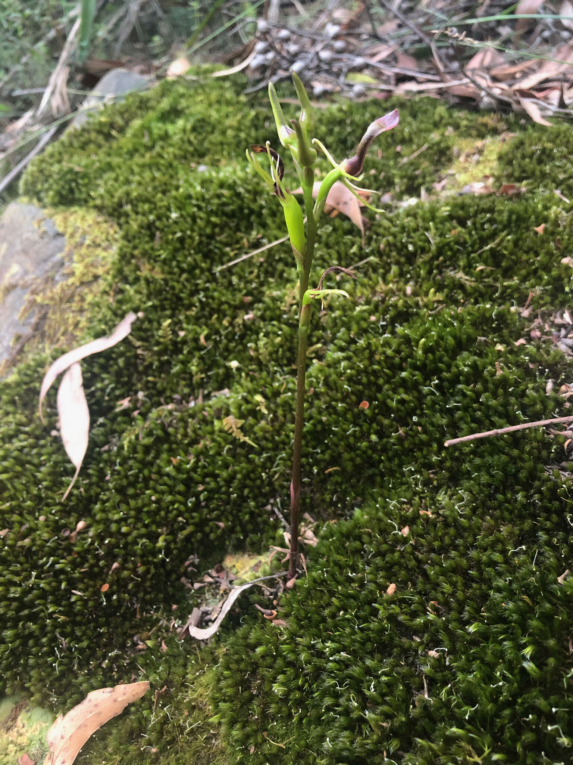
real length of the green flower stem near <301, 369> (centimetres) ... 17
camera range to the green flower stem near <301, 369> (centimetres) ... 21
